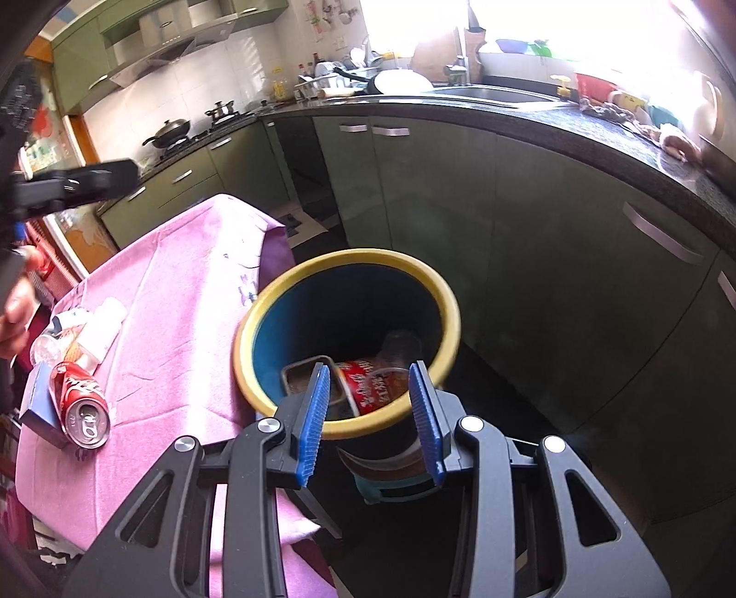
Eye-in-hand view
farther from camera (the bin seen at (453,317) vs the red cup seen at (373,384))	the red cup
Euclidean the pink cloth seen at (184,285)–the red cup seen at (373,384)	275 mm
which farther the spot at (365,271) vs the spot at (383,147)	the spot at (383,147)
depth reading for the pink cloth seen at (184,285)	309 mm
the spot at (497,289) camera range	614 mm
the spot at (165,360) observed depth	227 mm
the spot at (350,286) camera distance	374 mm
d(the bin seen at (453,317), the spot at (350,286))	161 mm
